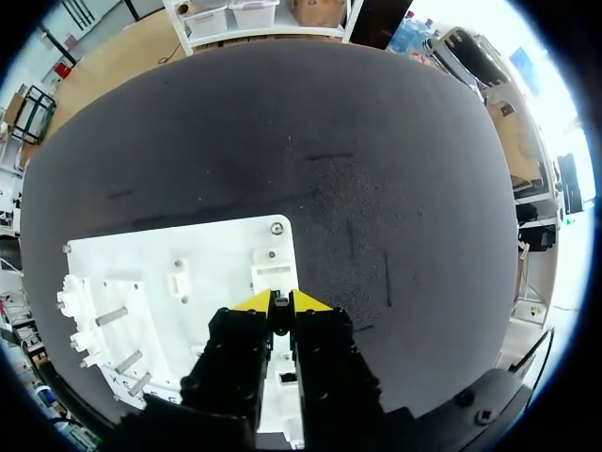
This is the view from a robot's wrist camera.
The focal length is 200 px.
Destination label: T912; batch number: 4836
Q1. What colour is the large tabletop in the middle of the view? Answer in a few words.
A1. Dark grey

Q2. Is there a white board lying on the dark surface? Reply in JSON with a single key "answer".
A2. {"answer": "yes"}

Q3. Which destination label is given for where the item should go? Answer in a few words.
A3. Label T912

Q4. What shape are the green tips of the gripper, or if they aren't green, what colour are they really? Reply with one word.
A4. Yellow

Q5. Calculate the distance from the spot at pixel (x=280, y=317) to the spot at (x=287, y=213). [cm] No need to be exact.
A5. about 9 centimeters

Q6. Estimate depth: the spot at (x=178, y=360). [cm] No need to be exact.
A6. about 13 centimeters

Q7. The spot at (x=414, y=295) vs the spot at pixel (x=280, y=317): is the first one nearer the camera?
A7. no

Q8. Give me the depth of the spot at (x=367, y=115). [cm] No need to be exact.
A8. about 18 centimeters

